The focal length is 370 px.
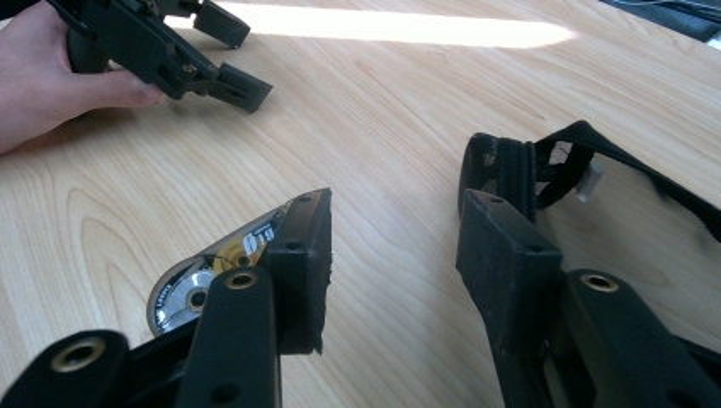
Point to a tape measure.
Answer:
(223, 264)

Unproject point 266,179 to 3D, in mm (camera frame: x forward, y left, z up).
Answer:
(237, 60, 15)

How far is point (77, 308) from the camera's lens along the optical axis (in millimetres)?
189

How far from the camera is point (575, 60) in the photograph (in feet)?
1.022

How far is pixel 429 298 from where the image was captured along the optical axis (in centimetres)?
19.3

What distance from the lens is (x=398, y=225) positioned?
21.8cm

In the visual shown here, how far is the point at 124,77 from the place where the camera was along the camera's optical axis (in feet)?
0.737

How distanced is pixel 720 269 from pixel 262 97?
11.68 inches

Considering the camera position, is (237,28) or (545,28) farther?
(545,28)

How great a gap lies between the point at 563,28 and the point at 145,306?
399 mm

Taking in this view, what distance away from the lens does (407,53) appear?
0.316m

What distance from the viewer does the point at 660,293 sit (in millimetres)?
194

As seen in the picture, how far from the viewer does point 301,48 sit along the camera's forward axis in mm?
321

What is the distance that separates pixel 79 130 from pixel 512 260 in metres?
0.306

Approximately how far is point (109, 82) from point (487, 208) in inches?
9.40

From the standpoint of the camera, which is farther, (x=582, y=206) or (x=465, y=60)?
(x=465, y=60)

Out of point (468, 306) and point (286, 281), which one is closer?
point (286, 281)

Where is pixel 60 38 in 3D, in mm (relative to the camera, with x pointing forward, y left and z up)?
(225, 184, 101)
